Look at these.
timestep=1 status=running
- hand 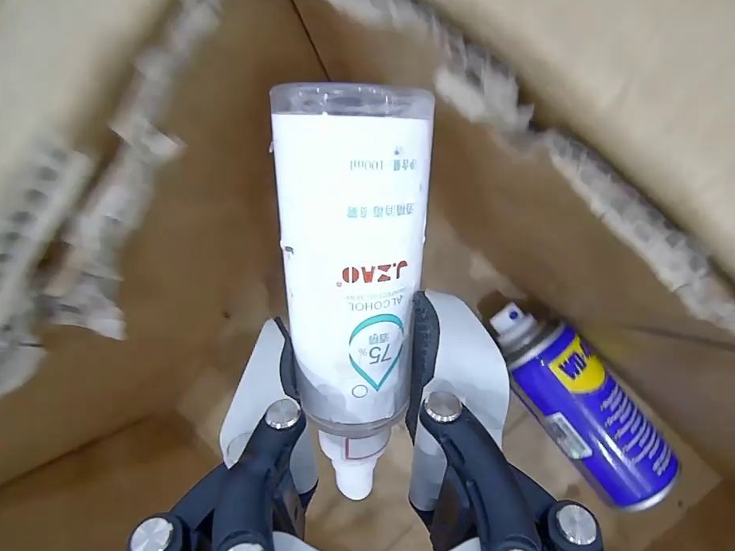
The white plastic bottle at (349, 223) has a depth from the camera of 9.0 cm.
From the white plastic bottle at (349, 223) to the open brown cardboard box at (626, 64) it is 6.3 cm.
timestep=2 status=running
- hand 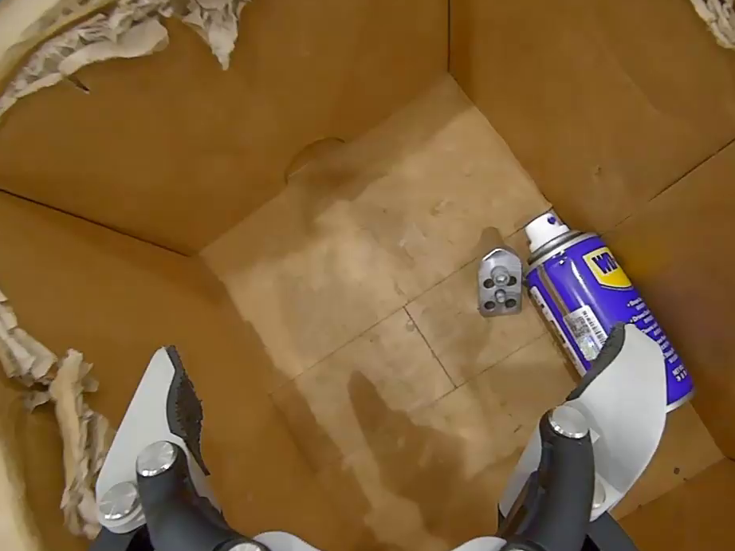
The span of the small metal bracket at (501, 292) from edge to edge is 2.5 cm.
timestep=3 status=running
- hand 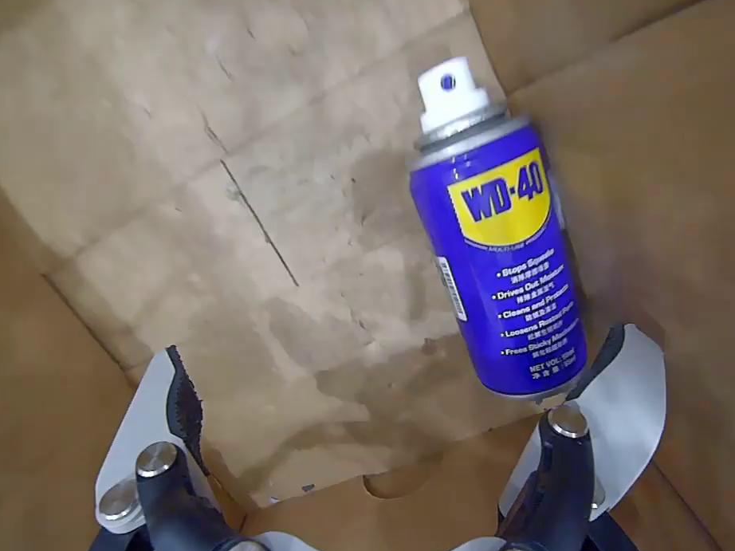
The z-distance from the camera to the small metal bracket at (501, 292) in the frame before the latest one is 21.6 cm.
